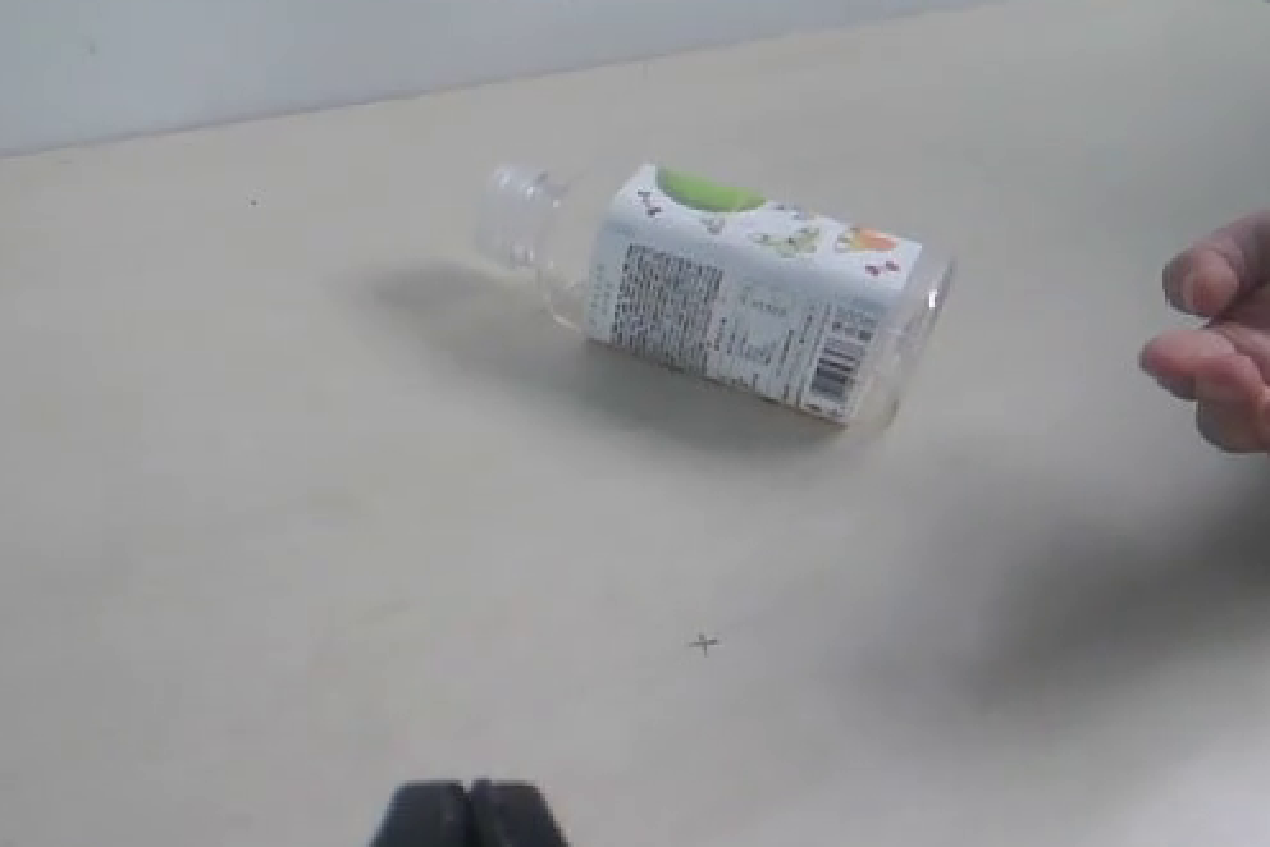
Let's figure out how wide the bottle is.
=> Approx. 6.9 centimetres
Actual length of the bottle, please.
=> Approx. 17.7 centimetres
What depth does the camera see the bottle at?
=> Approx. 45.9 centimetres
